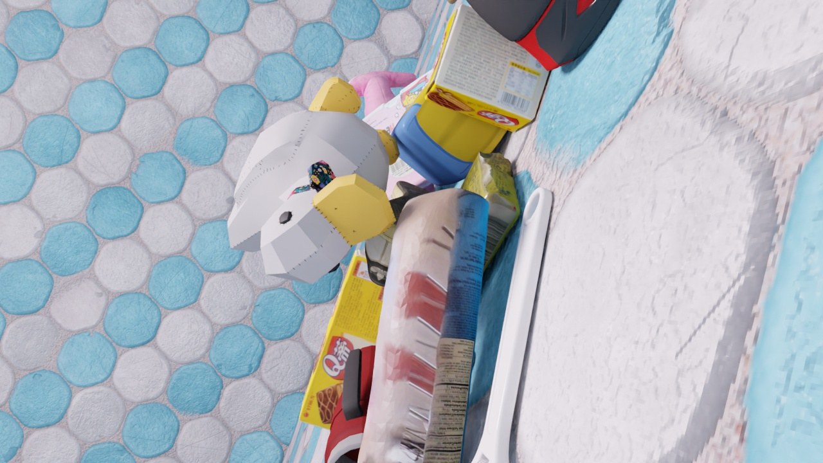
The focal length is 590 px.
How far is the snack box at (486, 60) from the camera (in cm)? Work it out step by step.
Edge pixels: (441, 48), (545, 86)
Physical size ≈ 11.1 cm
Size in pixels = sqrt((545 - 441)^2 + (86 - 48)^2) = 111 px
Distance = focal length * physical size / size in pixels = 590 * 11.1 / 111 = 59.0 cm
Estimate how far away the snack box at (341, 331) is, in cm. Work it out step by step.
Edge pixels: (364, 257), (308, 423)
Physical size ≈ 23.2 cm
Size in pixels = sqrt((364 - 308)^2 + (423 - 257)^2) = 175 px
Distance = focal length * physical size / size in pixels = 590 * 23.2 / 175 = 78.2 cm
